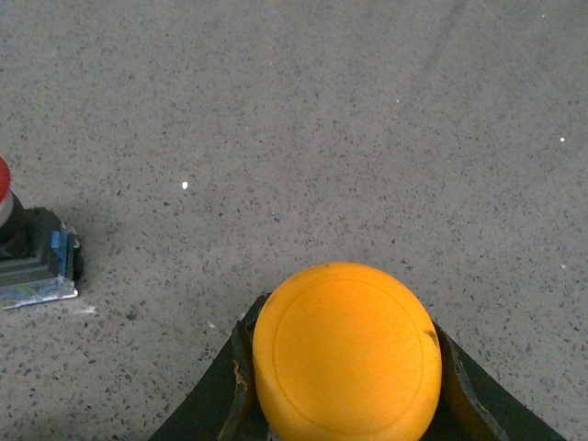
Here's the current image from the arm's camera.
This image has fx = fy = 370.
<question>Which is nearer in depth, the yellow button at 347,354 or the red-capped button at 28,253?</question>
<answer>the yellow button</answer>
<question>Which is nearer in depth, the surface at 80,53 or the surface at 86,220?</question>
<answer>the surface at 86,220</answer>
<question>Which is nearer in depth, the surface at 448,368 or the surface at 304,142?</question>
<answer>the surface at 448,368</answer>
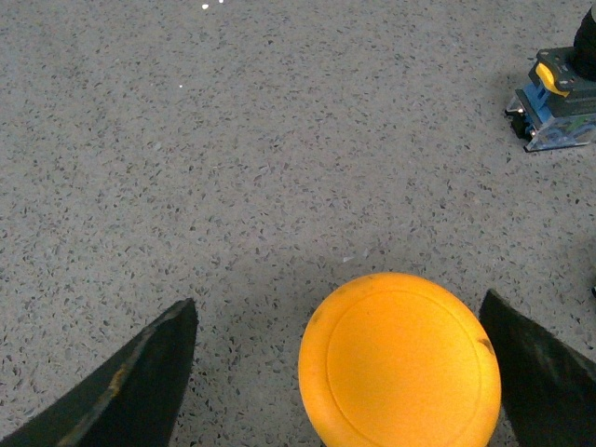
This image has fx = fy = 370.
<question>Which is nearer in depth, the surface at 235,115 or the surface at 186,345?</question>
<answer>the surface at 186,345</answer>
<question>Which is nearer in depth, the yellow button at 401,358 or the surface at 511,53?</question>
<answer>the yellow button at 401,358</answer>
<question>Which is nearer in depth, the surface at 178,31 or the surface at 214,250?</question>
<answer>the surface at 214,250</answer>
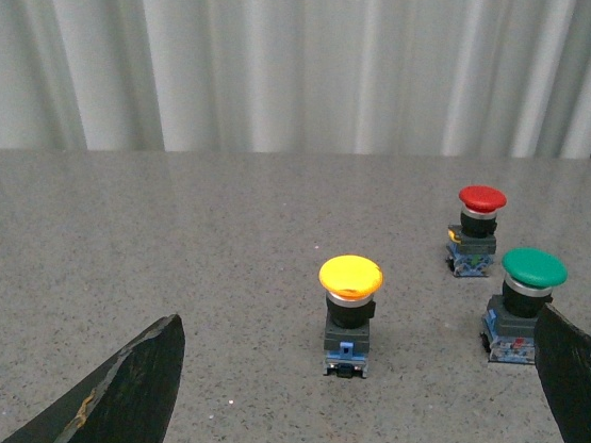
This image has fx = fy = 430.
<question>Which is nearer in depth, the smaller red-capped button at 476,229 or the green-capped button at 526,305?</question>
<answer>the green-capped button</answer>
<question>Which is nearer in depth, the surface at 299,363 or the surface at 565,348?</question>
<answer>the surface at 565,348</answer>
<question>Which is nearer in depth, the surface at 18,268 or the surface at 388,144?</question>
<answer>the surface at 18,268</answer>
